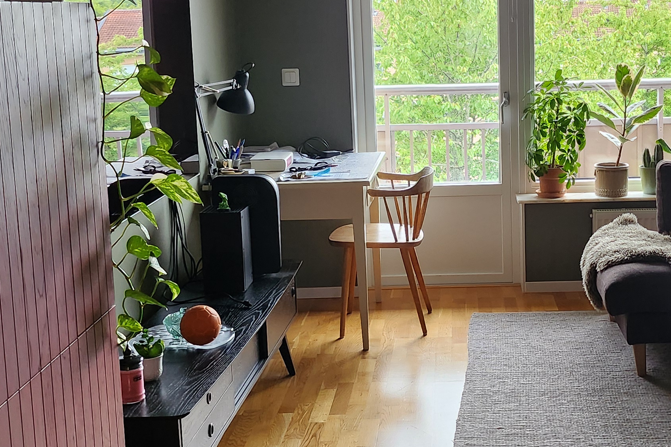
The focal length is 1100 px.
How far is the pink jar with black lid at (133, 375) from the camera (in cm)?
297.1
